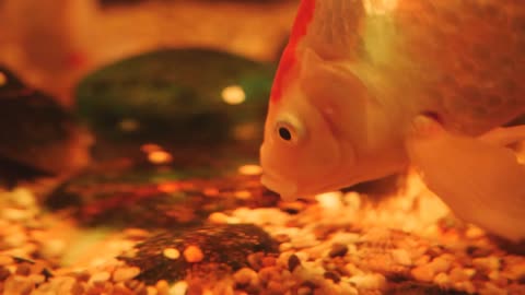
the white pebble near (x=369, y=281) camera depth = 26.5 cm
the white pebble near (x=369, y=281) size along longest axis = 1.1 cm
range the green rock near (x=177, y=97) to the white pebble near (x=369, y=281) = 22.9 cm
depth at the green rock near (x=177, y=97) = 47.1 cm
